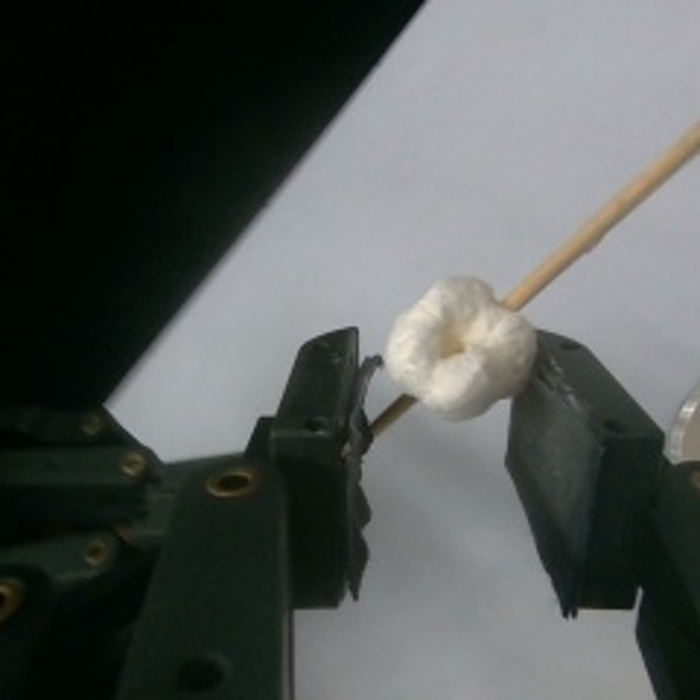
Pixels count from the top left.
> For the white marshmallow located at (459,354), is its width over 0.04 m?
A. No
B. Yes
A
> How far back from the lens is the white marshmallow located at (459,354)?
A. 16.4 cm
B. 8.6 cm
B
